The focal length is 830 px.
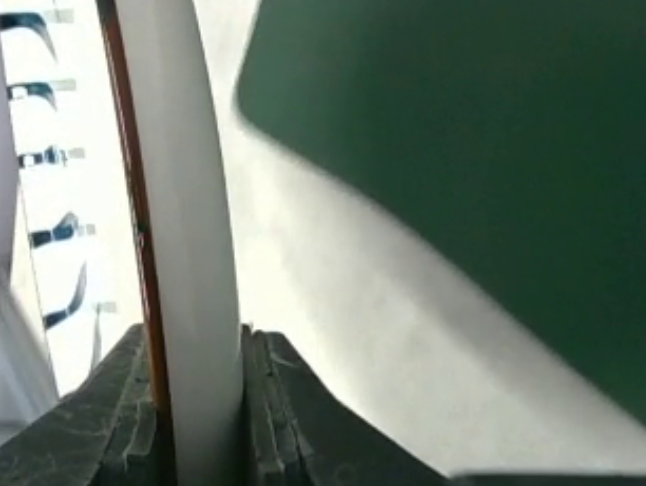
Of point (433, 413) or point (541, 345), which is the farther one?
point (433, 413)

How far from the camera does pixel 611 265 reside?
9.11 inches

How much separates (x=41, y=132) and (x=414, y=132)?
0.123 metres

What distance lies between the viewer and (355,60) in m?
0.304

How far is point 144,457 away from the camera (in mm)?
84

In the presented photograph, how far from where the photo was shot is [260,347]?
0.123 m

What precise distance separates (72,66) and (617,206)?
0.153 meters

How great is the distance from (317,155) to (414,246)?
0.060 m

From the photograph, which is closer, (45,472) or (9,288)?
(45,472)

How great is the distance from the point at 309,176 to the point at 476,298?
3.75 inches

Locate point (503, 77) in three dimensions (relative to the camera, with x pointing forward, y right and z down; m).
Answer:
(0.253, 0.053, -0.049)

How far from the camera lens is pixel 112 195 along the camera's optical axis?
0.789ft

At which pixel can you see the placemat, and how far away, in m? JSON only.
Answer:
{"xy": [598, 34], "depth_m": 0.227}

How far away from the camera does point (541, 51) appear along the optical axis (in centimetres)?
24.1

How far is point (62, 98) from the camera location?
0.240 metres

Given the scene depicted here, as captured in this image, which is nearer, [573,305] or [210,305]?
[210,305]

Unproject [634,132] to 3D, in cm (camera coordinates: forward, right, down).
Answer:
(22.2, 7.9, -2.8)

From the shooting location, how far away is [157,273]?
100mm

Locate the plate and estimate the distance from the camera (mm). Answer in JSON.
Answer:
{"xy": [178, 140], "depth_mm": 99}
